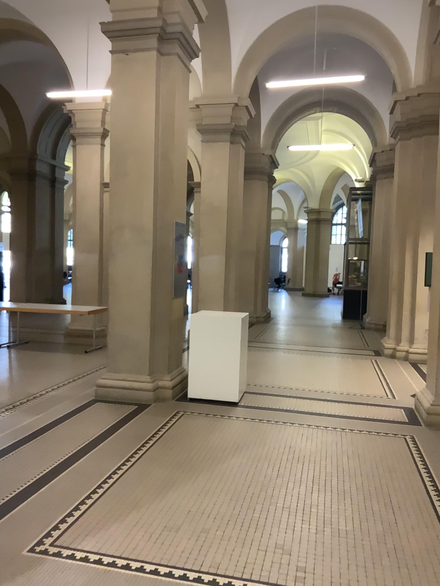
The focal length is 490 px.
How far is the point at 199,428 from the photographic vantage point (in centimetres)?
469

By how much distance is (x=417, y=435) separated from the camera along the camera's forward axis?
4.62 m

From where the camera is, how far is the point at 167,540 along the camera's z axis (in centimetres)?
277

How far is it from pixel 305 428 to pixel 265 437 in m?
0.49

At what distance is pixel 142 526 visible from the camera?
291 centimetres

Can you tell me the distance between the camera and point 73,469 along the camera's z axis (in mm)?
3652

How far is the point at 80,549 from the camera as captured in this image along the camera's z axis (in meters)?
2.66

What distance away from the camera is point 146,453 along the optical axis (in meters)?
4.03

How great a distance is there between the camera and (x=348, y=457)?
4.05 metres

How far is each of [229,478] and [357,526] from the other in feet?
3.22

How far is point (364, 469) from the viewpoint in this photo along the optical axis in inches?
151

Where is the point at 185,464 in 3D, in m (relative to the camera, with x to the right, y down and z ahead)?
(-0.26, 1.39, 3.83)

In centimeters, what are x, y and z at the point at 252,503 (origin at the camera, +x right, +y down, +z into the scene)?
(22, 143, 322)

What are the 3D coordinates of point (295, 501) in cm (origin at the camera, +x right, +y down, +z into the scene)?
(51, 143, 327)
